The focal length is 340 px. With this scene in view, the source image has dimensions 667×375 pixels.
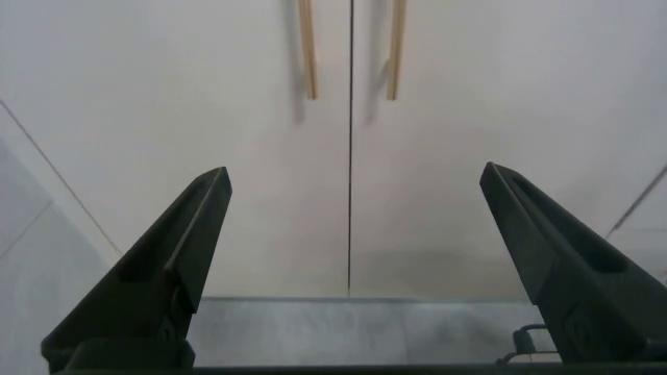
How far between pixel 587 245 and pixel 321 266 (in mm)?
467

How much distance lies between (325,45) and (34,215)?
1.320ft

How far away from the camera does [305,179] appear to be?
397 mm

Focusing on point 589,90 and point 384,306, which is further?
point 384,306

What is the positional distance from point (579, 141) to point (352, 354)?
54.2cm

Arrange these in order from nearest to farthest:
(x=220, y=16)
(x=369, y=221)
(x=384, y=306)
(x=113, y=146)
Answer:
1. (x=220, y=16)
2. (x=113, y=146)
3. (x=369, y=221)
4. (x=384, y=306)

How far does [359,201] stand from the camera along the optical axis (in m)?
0.425

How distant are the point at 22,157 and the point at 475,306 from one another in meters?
0.805

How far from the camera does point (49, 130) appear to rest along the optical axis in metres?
0.342

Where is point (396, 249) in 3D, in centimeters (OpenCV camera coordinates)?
(9.6, 8.6, 50.3)

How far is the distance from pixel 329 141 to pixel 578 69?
0.238 metres

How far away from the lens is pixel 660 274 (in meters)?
0.571

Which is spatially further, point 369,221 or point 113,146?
point 369,221

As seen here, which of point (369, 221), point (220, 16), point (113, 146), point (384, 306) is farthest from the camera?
point (384, 306)

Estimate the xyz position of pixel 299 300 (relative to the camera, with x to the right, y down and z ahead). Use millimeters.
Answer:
(-71, 244, 756)

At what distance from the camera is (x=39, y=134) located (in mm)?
345

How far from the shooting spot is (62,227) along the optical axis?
44.9cm

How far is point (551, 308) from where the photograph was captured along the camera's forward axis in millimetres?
88

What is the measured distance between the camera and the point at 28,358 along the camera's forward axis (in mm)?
399

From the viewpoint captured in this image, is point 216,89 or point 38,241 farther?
point 38,241

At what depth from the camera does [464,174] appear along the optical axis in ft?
1.295

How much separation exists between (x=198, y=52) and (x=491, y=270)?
1.702 feet

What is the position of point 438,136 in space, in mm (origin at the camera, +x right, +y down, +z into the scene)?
(111, -56, 354)
